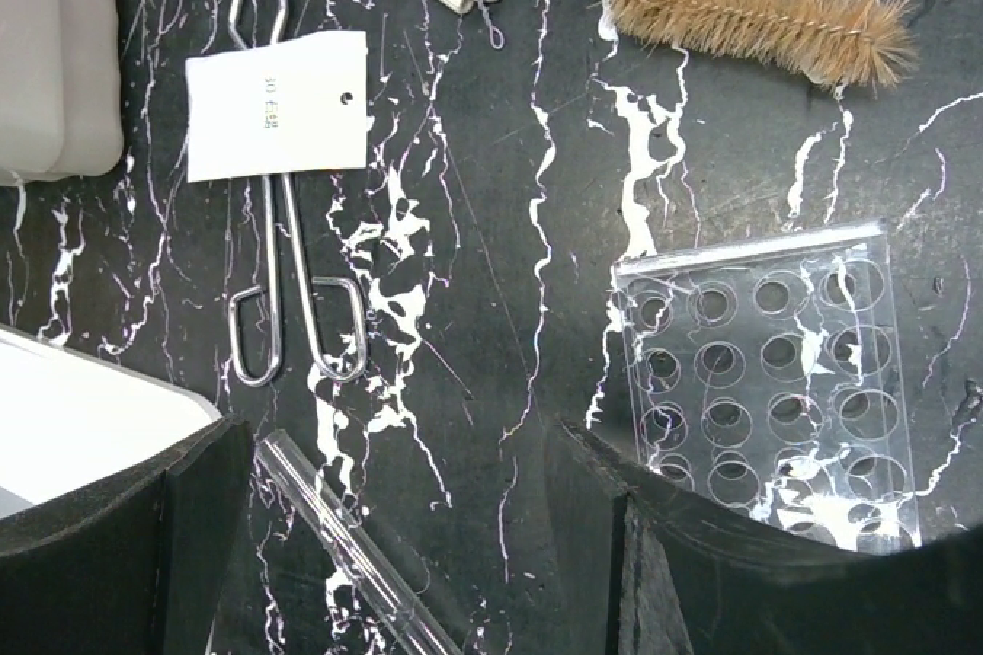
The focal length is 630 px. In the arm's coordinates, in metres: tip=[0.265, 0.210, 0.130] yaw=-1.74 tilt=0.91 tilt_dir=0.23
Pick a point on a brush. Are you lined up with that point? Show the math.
Brush: pixel (833, 40)
Spot straight below the gripper: (532, 384)
Offset right in the image ≈ 0.100 m
Offset up in the image ≈ 0.110 m
Image right, in the arm's axes = (cos(yaw), sin(yaw)) = (cos(-1.74), sin(-1.74)) = (-0.168, -0.986)
Image up, in the arm's axes = (-sin(yaw), cos(yaw)) = (0.986, -0.168)
Move = offset right × image right + offset up × image up = 0.100 × (-0.168, -0.986) + 0.110 × (0.986, -0.168) = (0.092, -0.117) m
Target = tip + move = (0.265, 0.210) + (0.092, -0.117) = (0.357, 0.093) m
Distance to move = √(0.092² + (-0.117)²) = 0.149 m
Lined up (within 0.02 m)? 0.149 ≥ 0.02, so no
